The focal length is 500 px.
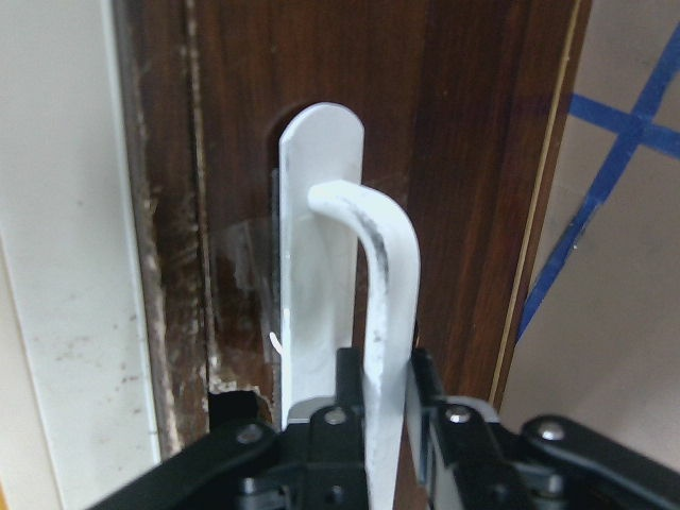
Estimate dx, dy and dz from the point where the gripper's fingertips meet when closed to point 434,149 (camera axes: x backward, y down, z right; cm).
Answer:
(-2.1, -7.6, 2.0)

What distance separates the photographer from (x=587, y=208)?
244 millimetres

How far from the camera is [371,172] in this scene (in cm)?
15.8

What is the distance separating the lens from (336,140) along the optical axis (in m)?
0.137

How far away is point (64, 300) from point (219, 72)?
0.063 metres

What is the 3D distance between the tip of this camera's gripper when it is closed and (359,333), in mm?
17

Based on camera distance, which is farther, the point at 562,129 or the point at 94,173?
the point at 562,129

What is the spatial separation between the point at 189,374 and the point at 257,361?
0.069 ft

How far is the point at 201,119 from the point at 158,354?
0.061 metres

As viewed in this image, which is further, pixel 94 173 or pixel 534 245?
pixel 534 245

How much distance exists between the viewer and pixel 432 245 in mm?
201

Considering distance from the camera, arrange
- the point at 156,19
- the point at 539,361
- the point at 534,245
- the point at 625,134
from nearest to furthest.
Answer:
the point at 156,19 → the point at 625,134 → the point at 534,245 → the point at 539,361

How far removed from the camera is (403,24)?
0.149 m

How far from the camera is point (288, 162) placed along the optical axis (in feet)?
0.420

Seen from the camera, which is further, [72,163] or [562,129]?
[562,129]

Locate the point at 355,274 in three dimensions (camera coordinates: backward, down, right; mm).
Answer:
(-156, 7, 2)

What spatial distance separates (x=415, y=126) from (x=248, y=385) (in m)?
0.100

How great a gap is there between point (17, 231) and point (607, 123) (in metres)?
0.233

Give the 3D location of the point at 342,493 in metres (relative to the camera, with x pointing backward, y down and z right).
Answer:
(-0.078, 0.038, -0.001)

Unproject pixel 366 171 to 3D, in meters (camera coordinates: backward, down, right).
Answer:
(-0.156, -0.026, 0.005)

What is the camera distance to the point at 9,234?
102 mm

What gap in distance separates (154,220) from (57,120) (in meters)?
0.028

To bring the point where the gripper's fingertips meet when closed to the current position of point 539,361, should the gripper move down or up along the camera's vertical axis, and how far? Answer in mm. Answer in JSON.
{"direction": "down", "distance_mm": 24}

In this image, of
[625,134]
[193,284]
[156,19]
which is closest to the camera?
[156,19]

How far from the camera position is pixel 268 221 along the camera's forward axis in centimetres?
13.4

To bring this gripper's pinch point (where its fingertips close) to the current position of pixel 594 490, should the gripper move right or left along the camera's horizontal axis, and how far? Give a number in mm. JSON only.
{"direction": "right", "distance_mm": 36}

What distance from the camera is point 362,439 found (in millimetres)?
103
